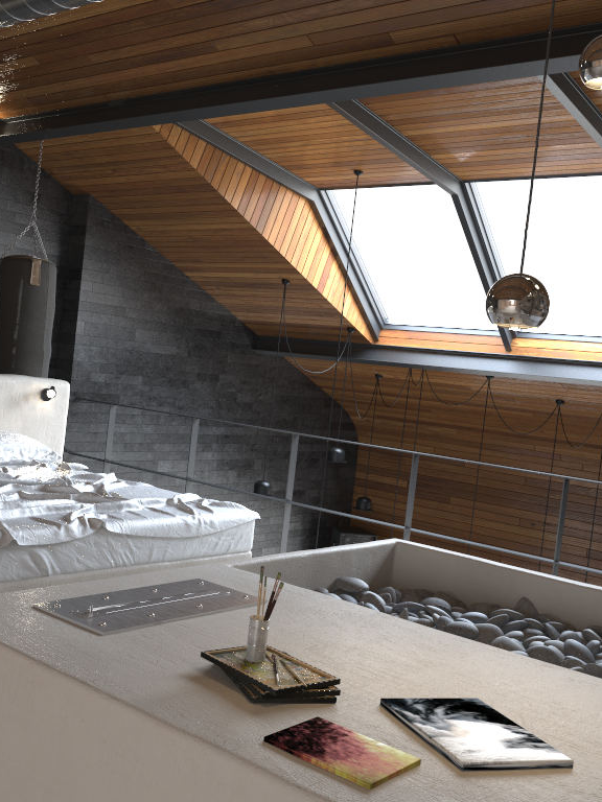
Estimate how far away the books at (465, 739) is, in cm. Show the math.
Opposite edges: (380, 700), (571, 766)
Real size ≈ 44.2 cm
Size in pixels = √((571 − 380)² + (766 − 700)²) = 202 px
Focal length ≈ 930 px
Distance = focal length × real size / size in pixels = 930 × 44.2 / 202 = 203.5 cm
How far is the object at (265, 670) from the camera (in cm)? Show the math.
Opposite edges: (201, 653), (339, 682)
Real size ≈ 33.7 cm
Size in pixels = √((339 − 201)² + (682 − 653)²) = 141 px
Distance = focal length × real size / size in pixels = 930 × 33.7 / 141 = 222.3 cm
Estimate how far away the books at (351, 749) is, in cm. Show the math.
Opposite edges: (264, 738), (419, 762)
Real size ≈ 31.3 cm
Size in pixels = √((419 − 264)² + (762 − 738)²) = 157 px
Distance = focal length × real size / size in pixels = 930 × 31.3 / 157 = 185.4 cm
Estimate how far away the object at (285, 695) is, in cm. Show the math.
Opposite edges: (235, 684), (339, 694)
Real size ≈ 25.2 cm
Size in pixels = √((339 − 235)² + (694 − 684)²) = 104 px
Distance = focal length × real size / size in pixels = 930 × 25.2 / 104 = 225.3 cm
